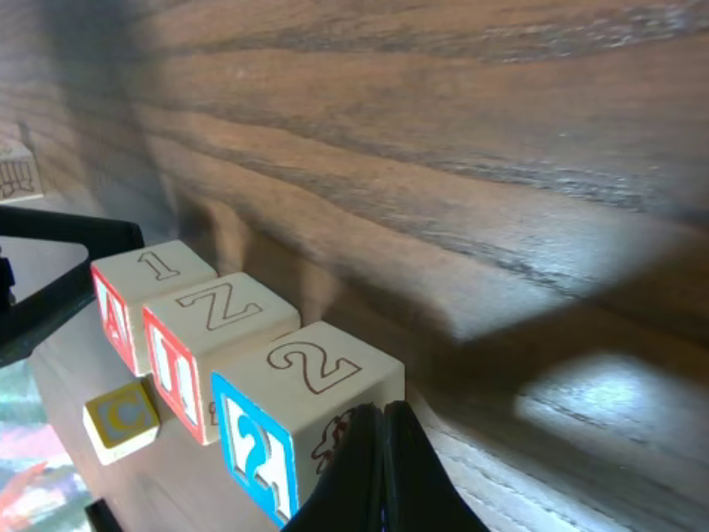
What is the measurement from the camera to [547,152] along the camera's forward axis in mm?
66

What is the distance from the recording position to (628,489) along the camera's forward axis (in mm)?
71

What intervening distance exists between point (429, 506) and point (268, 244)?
0.085 m

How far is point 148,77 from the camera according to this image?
158 millimetres

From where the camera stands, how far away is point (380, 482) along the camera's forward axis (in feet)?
0.225

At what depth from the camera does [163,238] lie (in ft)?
0.616

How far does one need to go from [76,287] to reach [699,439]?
177mm

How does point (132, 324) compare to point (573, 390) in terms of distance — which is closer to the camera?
point (573, 390)

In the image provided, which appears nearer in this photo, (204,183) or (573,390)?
(573,390)

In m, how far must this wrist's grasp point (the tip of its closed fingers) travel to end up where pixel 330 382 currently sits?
0.014

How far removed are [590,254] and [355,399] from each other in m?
0.051

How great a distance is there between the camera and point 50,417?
2.574 ft

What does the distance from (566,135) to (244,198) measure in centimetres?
9.1

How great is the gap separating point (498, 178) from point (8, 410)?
1.245 metres

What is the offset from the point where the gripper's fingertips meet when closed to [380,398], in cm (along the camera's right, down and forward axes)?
(0.1, -0.7, 0.4)

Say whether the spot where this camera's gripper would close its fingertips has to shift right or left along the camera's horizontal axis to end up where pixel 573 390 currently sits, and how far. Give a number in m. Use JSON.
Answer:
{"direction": "right", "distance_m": 0.030}

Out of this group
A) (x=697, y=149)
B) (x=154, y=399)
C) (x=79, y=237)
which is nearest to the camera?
(x=697, y=149)

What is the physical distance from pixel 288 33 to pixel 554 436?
9.3 cm

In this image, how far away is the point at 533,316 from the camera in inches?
2.96

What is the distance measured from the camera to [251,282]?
13.8 cm

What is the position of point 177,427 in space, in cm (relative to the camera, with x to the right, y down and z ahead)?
(-9.1, 8.4, 25.2)

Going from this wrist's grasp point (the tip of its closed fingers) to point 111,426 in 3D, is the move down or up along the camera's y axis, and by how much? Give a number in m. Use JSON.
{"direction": "down", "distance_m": 0.051}

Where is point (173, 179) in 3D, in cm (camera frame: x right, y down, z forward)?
(-6.1, -2.9, 16.5)

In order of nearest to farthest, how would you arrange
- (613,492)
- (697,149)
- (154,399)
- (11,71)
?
(697,149), (613,492), (154,399), (11,71)

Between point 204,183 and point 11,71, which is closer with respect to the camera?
point 204,183

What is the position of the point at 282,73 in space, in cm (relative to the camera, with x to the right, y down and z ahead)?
(-1.6, -4.2, 10.5)

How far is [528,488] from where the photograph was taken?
8.6cm
